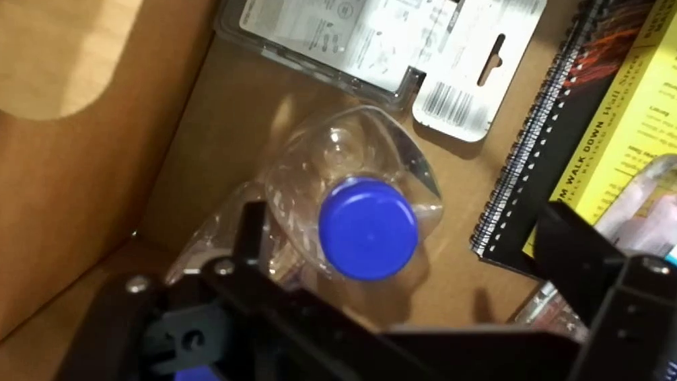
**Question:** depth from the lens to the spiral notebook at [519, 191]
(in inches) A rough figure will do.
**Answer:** 13 inches

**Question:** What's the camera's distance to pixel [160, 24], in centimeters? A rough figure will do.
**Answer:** 21 centimeters

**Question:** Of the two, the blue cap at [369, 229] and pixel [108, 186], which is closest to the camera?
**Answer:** The blue cap at [369, 229]

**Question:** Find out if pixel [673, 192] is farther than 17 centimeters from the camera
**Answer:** Yes

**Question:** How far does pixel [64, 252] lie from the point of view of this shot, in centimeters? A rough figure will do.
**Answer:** 22 centimeters

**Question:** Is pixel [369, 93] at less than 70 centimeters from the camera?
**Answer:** Yes

